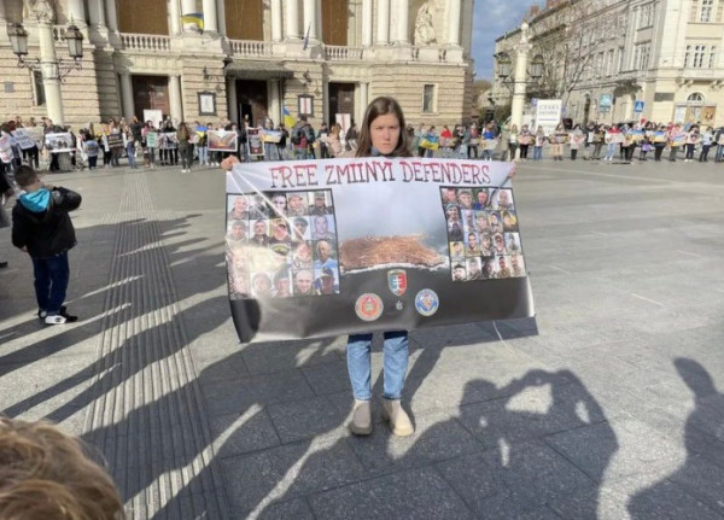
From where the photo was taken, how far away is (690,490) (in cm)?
277

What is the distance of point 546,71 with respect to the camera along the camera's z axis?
43781mm

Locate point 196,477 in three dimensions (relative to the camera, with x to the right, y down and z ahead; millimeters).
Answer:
(-882, 1154, 2881)

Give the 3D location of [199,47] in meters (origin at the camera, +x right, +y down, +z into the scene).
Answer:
(-9.63, -12.60, 32.16)

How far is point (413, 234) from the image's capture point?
3162 millimetres

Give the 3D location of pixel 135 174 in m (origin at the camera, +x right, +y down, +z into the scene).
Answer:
(-8.00, -3.03, 19.17)

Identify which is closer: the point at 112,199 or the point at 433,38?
the point at 112,199

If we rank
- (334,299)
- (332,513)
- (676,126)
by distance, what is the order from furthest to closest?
(676,126), (334,299), (332,513)

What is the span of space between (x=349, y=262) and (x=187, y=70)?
32620 millimetres

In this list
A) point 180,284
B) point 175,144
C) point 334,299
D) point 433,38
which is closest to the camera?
point 334,299

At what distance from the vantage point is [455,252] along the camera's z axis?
3.29m

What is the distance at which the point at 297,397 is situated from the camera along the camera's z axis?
3.75 metres

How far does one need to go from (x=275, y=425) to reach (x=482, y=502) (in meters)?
1.35

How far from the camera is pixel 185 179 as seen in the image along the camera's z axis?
17.8 meters

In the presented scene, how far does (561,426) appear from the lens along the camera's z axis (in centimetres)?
337

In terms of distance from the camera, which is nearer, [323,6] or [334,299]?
[334,299]

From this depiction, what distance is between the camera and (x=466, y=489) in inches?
110

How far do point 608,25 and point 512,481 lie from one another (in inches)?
2482

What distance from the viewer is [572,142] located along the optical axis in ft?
82.2

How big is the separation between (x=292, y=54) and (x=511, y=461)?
116ft

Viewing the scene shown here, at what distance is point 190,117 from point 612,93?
53.5 m

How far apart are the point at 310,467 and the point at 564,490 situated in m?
1.33
